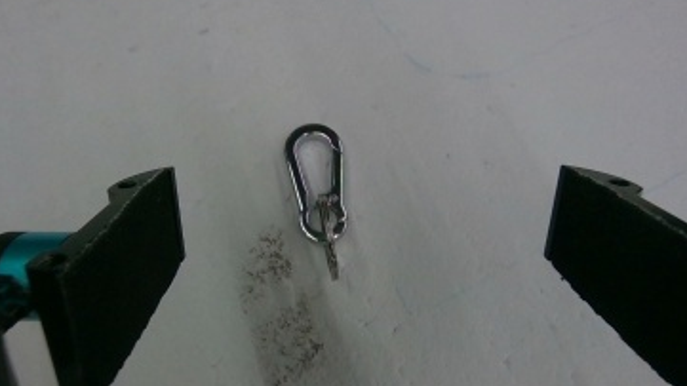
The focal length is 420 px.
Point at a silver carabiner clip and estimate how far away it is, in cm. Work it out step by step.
Position in the image: (330, 202)
Endpoints: (298, 202), (342, 200)
Apparent size = sqrt((342 - 298)**2 + (202 - 200)**2) = 44 px
True size ~ 1.7 cm
Distance from the camera = focal length * true size / apparent size = 420 * 1.7 / 44 = 16.2 cm
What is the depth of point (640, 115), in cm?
17.4
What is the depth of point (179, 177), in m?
0.165
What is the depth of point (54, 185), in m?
0.164
